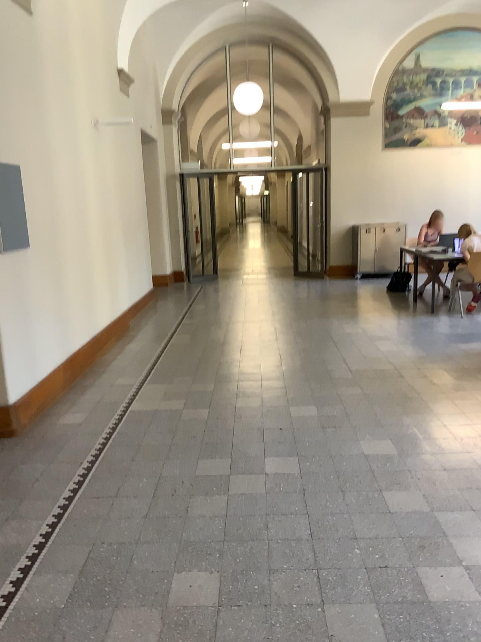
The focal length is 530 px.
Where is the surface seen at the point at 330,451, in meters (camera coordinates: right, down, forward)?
(0.56, 0.85, 3.28)

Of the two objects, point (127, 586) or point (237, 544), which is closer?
point (127, 586)

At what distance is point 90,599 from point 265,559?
73 cm

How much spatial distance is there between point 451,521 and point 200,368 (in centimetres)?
284

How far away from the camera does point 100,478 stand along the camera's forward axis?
3.05 metres

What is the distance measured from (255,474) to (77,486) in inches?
39.3

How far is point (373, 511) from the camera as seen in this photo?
8.59 ft

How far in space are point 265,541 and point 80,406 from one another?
7.45 ft

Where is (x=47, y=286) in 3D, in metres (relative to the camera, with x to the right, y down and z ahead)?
(-1.56, -0.23, 4.32)

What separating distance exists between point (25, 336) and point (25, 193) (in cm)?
105

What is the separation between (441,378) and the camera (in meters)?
4.42

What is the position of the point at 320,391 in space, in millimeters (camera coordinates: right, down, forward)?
(657, 624, 4305)

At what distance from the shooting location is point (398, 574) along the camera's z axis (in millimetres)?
2172

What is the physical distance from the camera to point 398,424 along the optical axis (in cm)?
361

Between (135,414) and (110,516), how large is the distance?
134cm

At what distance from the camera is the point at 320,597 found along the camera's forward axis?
2.08 m

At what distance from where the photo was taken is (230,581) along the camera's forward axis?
2176 millimetres

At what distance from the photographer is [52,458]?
3320 millimetres

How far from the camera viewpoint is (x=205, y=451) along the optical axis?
3.35 meters
